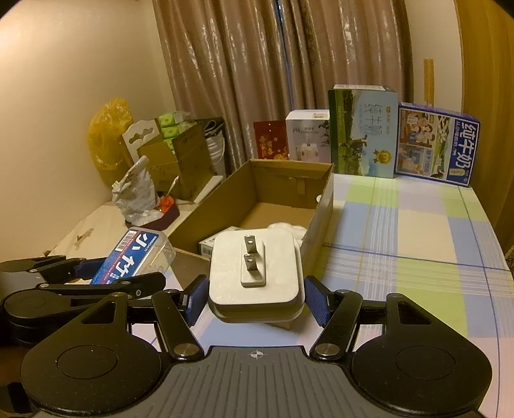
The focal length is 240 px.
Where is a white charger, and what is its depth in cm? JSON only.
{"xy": [256, 280], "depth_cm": 12.3}
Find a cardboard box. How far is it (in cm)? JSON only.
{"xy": [307, 126], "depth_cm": 67.0}
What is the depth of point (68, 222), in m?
1.269
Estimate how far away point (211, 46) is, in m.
1.399
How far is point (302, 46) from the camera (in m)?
1.213
